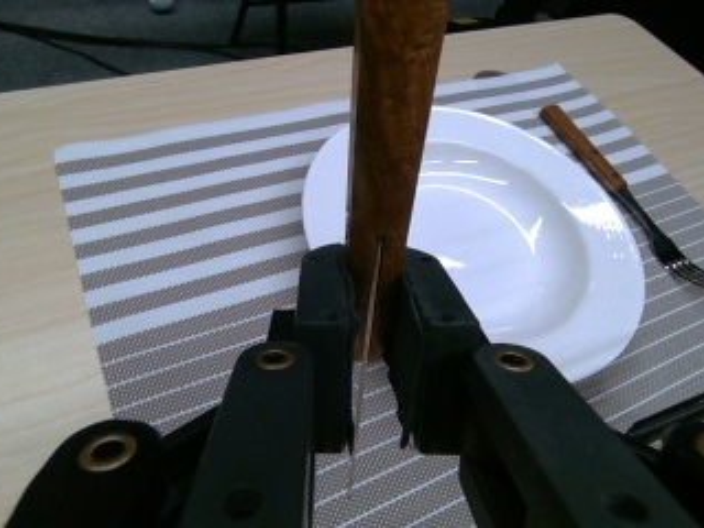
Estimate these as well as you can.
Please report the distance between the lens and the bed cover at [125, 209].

I'd need a view that shows the bed cover, and this one doesn't.

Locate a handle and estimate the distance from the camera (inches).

[394, 113], 3 inches

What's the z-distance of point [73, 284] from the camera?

Around 10 inches.

